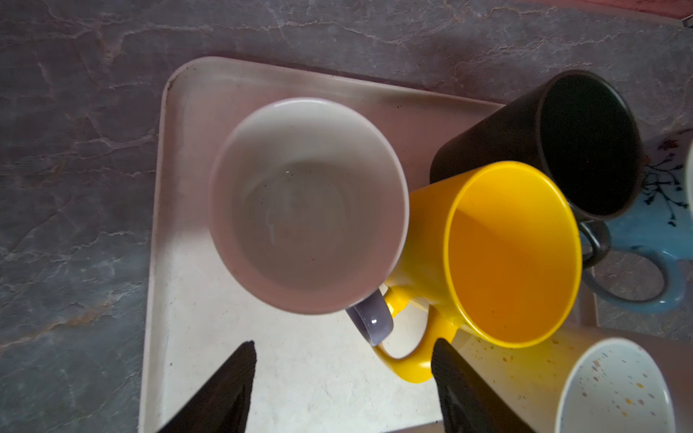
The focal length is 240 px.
If I'm the end effector, what's the offset to the tray at pixel 300,374 from my fingertips? Answer in cm. No need to be exact. -> Left by 3 centimetres, down by 9 centimetres and forward by 5 centimetres
